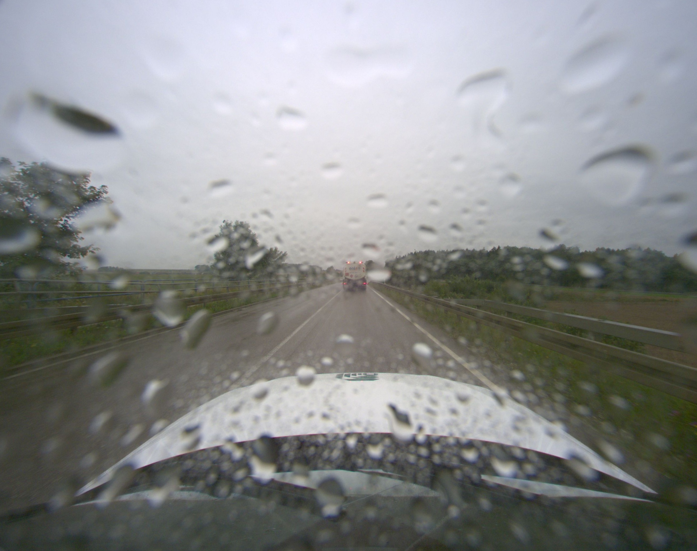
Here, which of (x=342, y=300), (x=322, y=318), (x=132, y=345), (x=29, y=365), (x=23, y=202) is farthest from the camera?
(x=342, y=300)

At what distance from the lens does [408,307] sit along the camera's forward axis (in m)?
12.7

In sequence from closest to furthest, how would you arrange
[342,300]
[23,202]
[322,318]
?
[322,318], [23,202], [342,300]

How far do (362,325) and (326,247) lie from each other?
19235mm

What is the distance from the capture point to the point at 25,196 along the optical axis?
10.4m

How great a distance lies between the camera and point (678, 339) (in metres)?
42.0

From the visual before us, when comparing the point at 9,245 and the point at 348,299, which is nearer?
the point at 9,245

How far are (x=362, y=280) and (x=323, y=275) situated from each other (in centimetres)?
403

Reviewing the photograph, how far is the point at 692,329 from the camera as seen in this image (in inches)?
1956

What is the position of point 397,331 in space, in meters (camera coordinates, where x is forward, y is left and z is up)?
(7.02, -1.17, -1.54)

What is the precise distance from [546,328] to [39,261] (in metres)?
16.7

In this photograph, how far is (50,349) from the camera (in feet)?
16.3

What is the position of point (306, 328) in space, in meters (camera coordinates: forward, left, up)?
(7.52, 1.34, -1.56)

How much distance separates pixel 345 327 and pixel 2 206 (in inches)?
523

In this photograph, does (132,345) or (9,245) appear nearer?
(132,345)

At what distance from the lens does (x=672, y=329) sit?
163 ft

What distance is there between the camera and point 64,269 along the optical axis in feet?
38.3

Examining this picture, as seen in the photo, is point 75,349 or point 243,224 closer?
point 75,349

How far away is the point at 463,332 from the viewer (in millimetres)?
6814

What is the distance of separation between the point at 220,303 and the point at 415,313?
28.5ft

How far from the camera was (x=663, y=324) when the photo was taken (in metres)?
54.6

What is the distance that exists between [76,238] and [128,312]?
886cm

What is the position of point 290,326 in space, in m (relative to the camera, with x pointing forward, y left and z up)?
(7.90, 1.91, -1.57)
